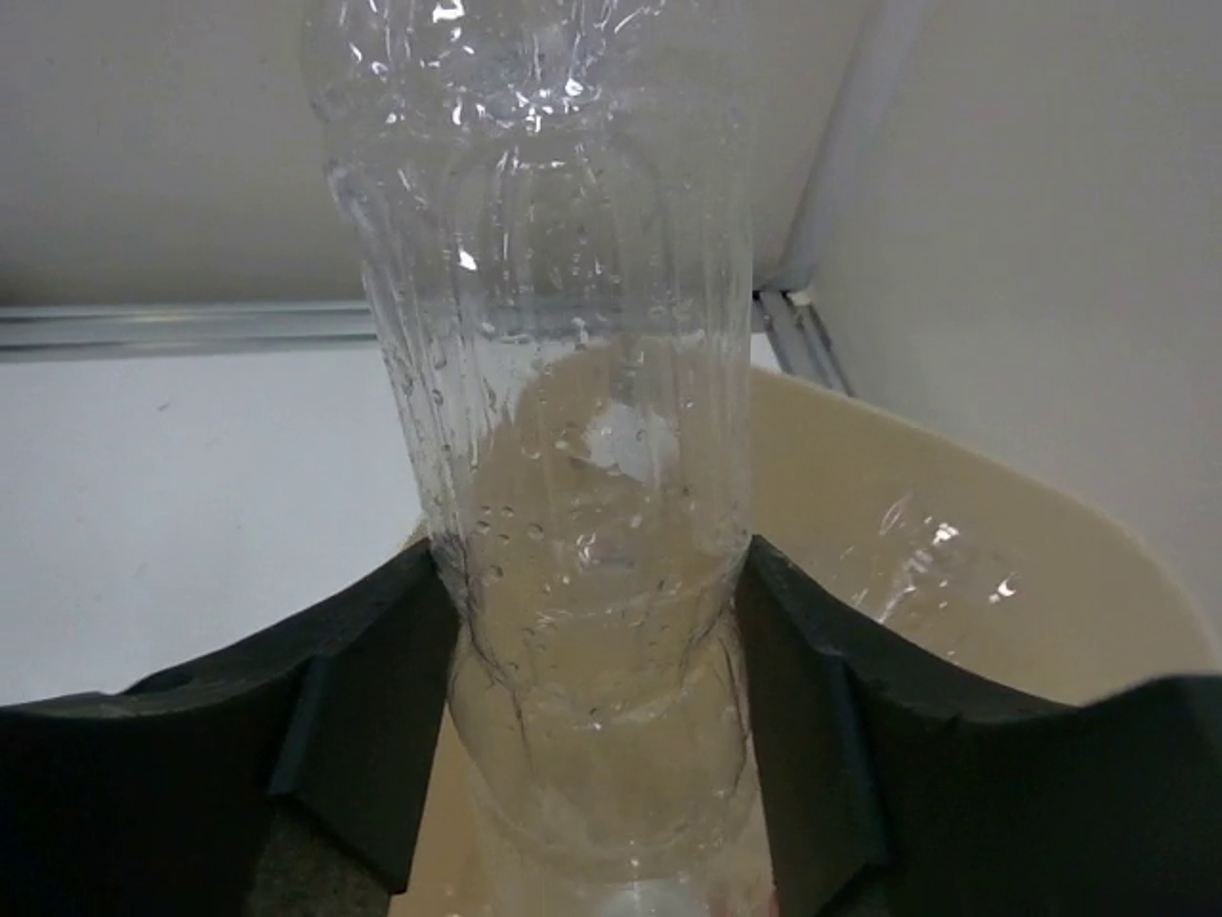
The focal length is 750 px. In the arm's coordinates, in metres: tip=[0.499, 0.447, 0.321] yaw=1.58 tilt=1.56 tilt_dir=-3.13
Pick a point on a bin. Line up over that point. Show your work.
Bin: at (1070, 554)
Going straight down, the gripper lands at: (598, 549)
Offset right in the image ≈ 0.135 m
Offset up in the image ≈ 0.032 m
Image right, in the arm's axes = (cos(yaw), sin(yaw)) = (cos(1.58), sin(1.58)) = (-0.009, 1.000)
Image up, in the arm's axes = (-sin(yaw), cos(yaw)) = (-1.000, -0.009)
Move = offset right * image right + offset up * image up = 0.135 * (-0.009, 1.000) + 0.032 * (-1.000, -0.009) = (-0.033, 0.135) m
Goal = tip + move = (0.499, 0.447) + (-0.033, 0.135) = (0.466, 0.582) m
Length of the move = sqrt((-0.033)^2 + 0.135^2) = 0.139 m
Lined up before moving (within 0.02 m)? 0.139 >= 0.02, so no
